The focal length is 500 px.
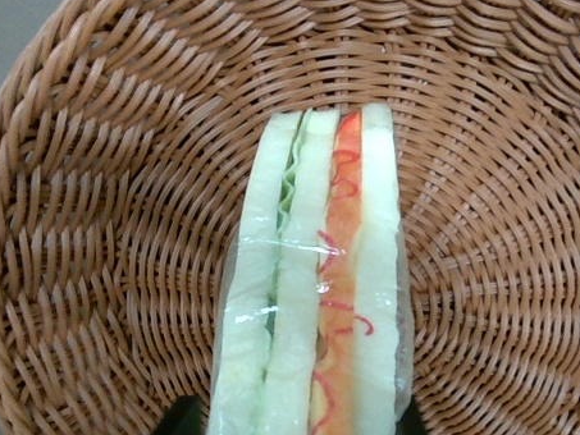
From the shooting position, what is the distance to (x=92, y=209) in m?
0.211

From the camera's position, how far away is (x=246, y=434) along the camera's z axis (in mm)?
121

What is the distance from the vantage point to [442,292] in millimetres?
204

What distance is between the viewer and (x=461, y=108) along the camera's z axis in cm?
19.5

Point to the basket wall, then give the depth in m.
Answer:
(538, 124), 0.193 m

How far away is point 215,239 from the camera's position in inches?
8.46

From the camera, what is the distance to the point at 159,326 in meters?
0.227

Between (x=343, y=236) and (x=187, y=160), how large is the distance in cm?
9.2

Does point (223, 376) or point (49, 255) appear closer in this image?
point (223, 376)

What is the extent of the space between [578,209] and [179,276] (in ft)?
0.559

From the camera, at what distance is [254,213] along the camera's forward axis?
160mm

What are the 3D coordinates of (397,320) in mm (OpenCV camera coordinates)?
(30, 29, 136)

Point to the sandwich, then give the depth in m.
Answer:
(307, 367), 0.128 m

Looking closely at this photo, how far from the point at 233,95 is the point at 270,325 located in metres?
0.108

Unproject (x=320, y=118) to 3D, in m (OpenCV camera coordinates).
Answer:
(0.011, -0.036, 0.183)

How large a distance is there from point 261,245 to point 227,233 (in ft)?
0.215

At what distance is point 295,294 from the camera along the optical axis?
14.0cm

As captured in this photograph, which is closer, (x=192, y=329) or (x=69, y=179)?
(x=69, y=179)
